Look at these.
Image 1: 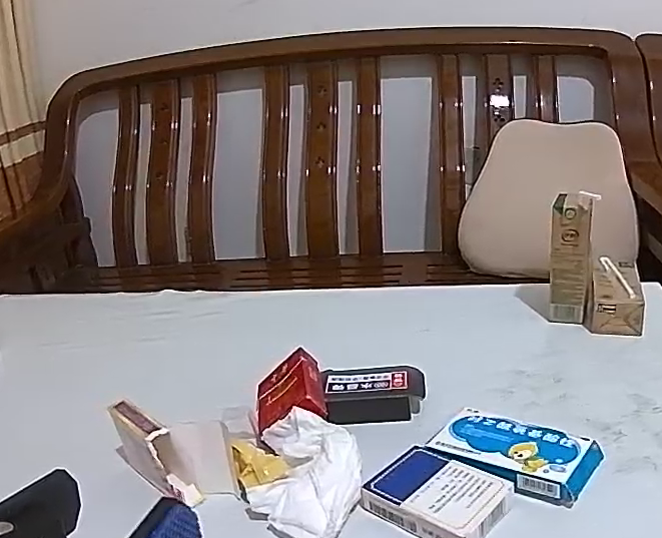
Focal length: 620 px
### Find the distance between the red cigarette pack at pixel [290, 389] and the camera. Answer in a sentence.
Its depth is about 49 cm.

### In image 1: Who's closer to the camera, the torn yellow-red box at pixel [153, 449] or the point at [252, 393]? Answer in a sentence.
The torn yellow-red box at pixel [153, 449] is closer to the camera.

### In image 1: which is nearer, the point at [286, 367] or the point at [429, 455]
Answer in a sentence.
The point at [429, 455] is closest.

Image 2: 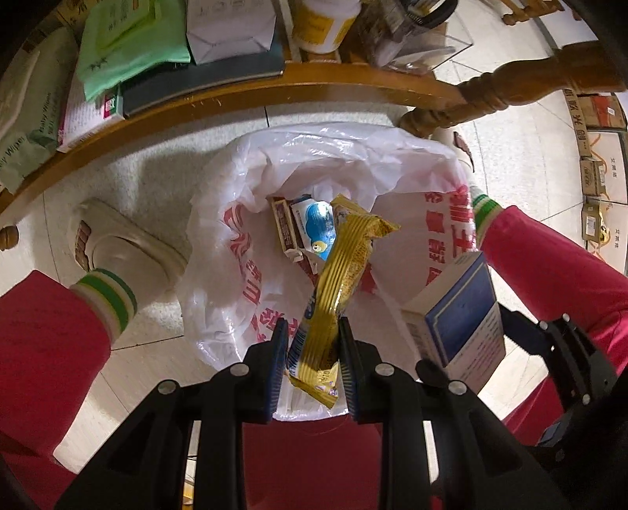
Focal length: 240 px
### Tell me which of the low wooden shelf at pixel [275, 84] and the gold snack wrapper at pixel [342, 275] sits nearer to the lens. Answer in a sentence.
The nearer one is the gold snack wrapper.

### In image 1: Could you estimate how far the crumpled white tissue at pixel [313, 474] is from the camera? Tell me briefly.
39 cm, roughly.

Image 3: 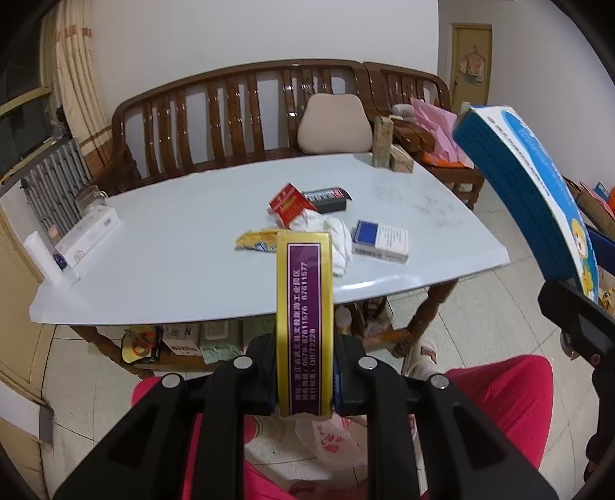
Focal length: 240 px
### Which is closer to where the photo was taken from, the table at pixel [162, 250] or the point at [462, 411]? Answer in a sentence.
It looks like the point at [462, 411] is nearer.

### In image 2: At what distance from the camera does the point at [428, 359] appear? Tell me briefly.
Roughly 10 cm from the viewpoint.

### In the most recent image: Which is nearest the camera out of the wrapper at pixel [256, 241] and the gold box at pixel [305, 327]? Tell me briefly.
The gold box, it seems.

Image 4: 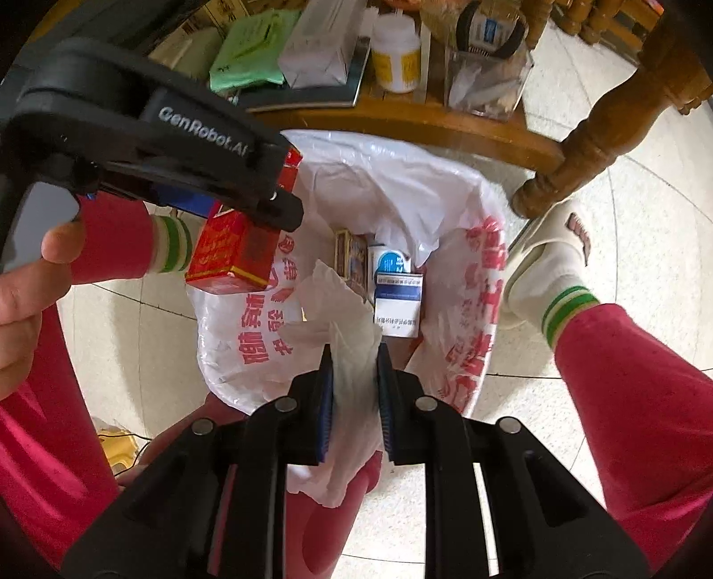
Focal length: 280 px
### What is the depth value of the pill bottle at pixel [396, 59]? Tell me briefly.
Around 19 cm.

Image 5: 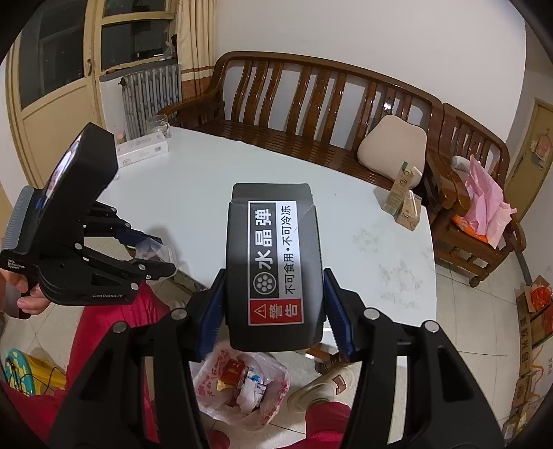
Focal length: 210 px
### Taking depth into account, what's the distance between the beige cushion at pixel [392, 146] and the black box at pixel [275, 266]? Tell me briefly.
120 cm

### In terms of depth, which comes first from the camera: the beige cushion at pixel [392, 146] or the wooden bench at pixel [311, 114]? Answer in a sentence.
The beige cushion is closer to the camera.

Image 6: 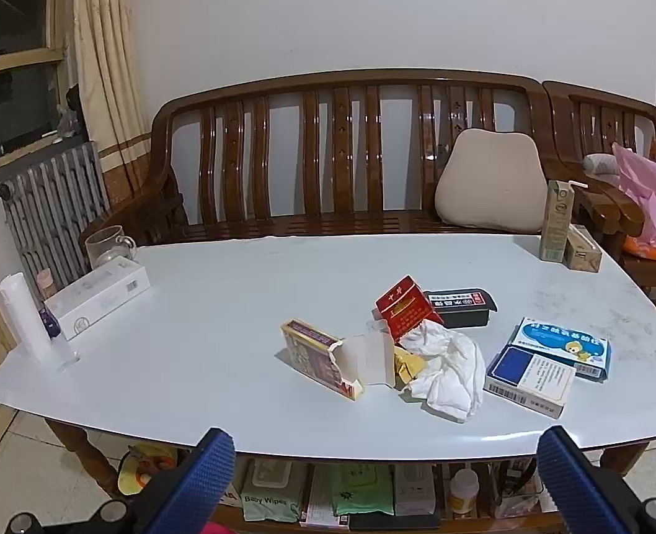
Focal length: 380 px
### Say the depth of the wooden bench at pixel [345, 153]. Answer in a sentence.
It's about 144 cm away.

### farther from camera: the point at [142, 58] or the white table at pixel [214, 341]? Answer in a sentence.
The point at [142, 58] is more distant.

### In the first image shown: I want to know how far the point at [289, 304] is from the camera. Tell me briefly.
Maybe 74 cm.

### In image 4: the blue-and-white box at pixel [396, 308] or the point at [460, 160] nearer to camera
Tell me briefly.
Looks like the blue-and-white box at pixel [396, 308].

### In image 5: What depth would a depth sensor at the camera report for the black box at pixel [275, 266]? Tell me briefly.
10 cm from the camera.

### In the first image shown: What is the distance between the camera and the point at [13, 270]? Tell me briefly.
145 cm from the camera.

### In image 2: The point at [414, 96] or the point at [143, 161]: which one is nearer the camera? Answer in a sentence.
That's the point at [414, 96].

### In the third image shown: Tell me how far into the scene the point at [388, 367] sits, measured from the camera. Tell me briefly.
Maybe 7 cm.

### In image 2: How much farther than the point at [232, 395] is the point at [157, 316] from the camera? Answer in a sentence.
The point at [157, 316] sits 28 cm further back.

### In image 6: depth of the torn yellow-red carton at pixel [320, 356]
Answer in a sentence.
It's roughly 35 cm from the lens.

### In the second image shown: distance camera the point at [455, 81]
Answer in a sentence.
It's roughly 38 cm from the lens.

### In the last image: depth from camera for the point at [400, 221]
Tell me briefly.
Looks like 138 cm.

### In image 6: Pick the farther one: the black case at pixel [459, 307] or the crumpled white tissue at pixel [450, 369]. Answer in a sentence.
The black case, it's more distant.

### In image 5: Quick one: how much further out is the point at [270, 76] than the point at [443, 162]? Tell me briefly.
42 cm behind.

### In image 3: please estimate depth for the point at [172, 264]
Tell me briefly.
34 cm, roughly.

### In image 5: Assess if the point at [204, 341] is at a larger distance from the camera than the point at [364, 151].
nope

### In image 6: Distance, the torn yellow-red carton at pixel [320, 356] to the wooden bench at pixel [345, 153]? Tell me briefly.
Best guess: 122 cm.

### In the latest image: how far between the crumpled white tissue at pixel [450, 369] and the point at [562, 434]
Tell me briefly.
roughly 26 cm

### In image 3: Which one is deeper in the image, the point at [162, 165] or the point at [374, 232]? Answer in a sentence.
The point at [162, 165] is more distant.

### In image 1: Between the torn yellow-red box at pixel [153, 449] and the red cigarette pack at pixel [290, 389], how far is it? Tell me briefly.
Around 13 cm.

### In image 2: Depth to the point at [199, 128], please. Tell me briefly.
30 cm from the camera.

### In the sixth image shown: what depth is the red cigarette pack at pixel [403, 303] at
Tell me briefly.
43 cm from the camera.

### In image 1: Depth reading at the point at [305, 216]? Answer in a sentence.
That's 157 cm.

